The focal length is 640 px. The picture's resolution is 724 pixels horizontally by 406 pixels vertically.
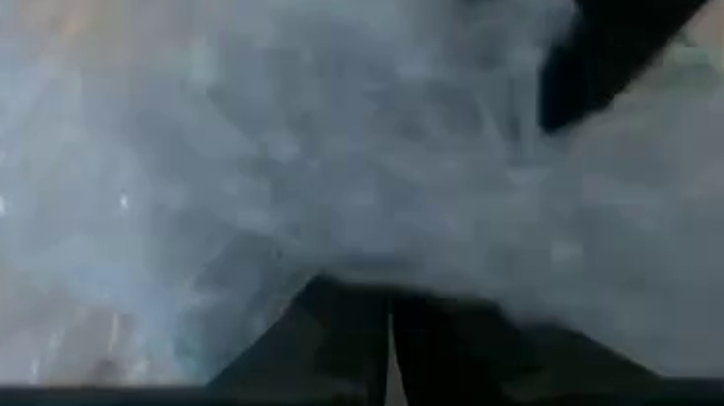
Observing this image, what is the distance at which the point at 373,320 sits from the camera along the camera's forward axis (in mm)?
73

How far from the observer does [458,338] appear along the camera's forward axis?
71 mm

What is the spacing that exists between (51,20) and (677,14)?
172mm

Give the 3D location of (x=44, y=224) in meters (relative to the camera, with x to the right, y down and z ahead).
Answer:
(-0.080, 0.005, 0.157)

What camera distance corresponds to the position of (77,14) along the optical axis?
182mm

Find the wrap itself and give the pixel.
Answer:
(491, 285)

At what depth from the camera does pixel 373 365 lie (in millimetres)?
66

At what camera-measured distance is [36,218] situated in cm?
15.9

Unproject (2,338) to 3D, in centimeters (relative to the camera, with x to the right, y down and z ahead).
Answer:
(-9.1, 3.4, 16.0)

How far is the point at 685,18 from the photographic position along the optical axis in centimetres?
6.5

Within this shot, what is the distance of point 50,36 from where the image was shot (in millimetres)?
176

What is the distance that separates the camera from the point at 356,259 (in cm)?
9.1
